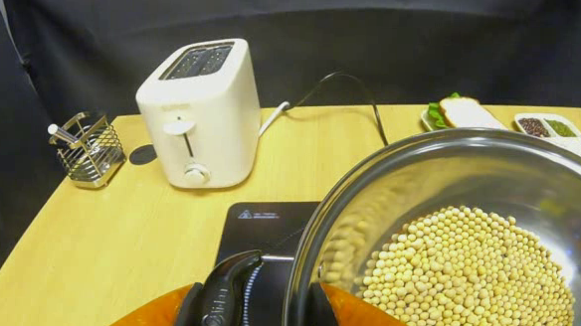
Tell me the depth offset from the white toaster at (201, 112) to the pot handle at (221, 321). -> -21.4 cm, approximately.
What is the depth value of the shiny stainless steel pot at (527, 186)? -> Estimated at 19.3 cm.
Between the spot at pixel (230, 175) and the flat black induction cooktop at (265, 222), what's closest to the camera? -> Going with the flat black induction cooktop at (265, 222).
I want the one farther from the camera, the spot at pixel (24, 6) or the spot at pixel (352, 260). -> The spot at pixel (24, 6) is farther.
